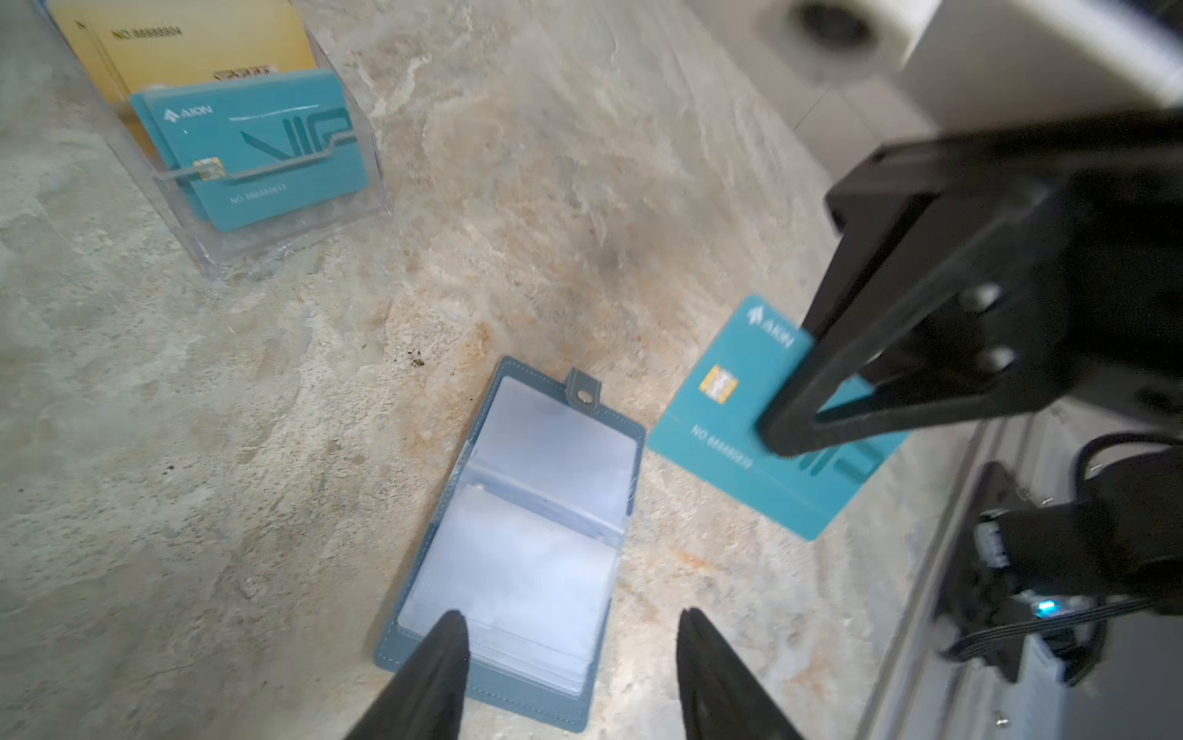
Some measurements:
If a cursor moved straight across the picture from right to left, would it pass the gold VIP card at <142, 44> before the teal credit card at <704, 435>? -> no
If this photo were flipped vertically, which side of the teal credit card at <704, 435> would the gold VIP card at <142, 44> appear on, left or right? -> left
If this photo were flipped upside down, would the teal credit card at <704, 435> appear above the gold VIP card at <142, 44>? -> yes
